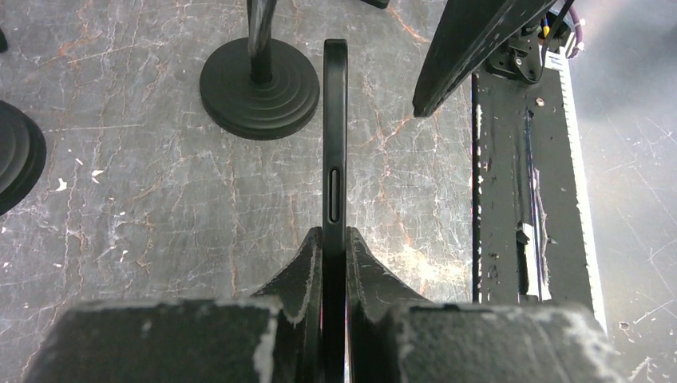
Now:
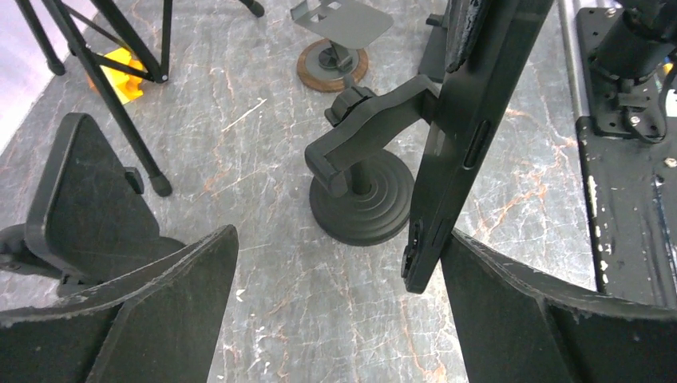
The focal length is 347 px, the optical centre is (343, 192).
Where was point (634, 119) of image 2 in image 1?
[518, 61]
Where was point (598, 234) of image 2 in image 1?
[479, 154]
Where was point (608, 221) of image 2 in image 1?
[488, 143]
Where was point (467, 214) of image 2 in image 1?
[366, 121]
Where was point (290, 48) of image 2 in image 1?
out of view
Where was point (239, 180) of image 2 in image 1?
[111, 51]
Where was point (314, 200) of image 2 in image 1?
[204, 85]
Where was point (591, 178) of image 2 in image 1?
[479, 106]
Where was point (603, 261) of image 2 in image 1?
[480, 176]
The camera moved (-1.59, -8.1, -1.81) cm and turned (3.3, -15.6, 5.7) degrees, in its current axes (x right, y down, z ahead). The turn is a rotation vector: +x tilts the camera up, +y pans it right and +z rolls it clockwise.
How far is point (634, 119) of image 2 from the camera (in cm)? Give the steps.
Match in image 1: (518, 61)
Lens distortion: small
Corrected for the turn = (518, 61) rotated by (-3.3, 15.6, -5.7) degrees = (636, 36)
Parallax in y = 36 − 119 = -83 px
Pixels from centre = 36 − 192 = -156 px
Depth = (focal length × move down − pixels from centre × move ahead) ÷ parallax = (347 × (-8.1) − (-156) × (-1.81)) ÷ (-83) = (-2810.7 − 282.36) ÷ (-83) = -3093.06 ÷ (-83) = 37.3 cm
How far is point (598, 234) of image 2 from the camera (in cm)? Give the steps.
Match in image 1: (479, 154)
Lens distortion: small
Corrected for the turn = (479, 154) rotated by (-3.3, 15.6, -5.7) degrees = (598, 149)
Parallax in y = 149 − 234 = -85 px
Pixels from centre = 149 − 192 = -43 px
Depth = (focal length × move down − pixels from centre × move ahead) ÷ parallax = (347 × (-8.1) − (-43) × (-1.81)) ÷ (-85) = (-2810.7 − 77.83) ÷ (-85) = -2888.53 ÷ (-85) = 34.0 cm
